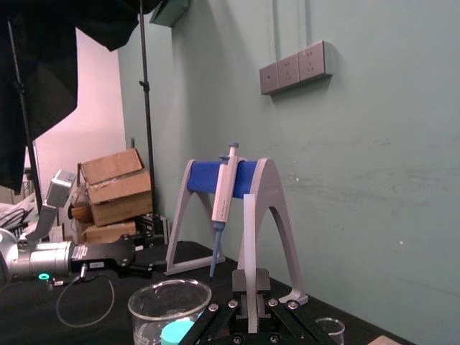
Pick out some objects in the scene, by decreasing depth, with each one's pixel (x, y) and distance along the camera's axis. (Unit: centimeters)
- cardboard box: [118, 185], 179.7 cm
- cardboard box: [111, 233], 173.5 cm
- black cloth: [44, 31], 117.6 cm
- black light stand: [144, 83], 117.0 cm
- wall power socket: [313, 62], 76.5 cm
- black cloth: [28, 316], 51.3 cm
- blue white pipette stand: [257, 182], 45.6 cm
- small clear cup: [335, 328], 37.8 cm
- clear glass beaker: [152, 307], 35.2 cm

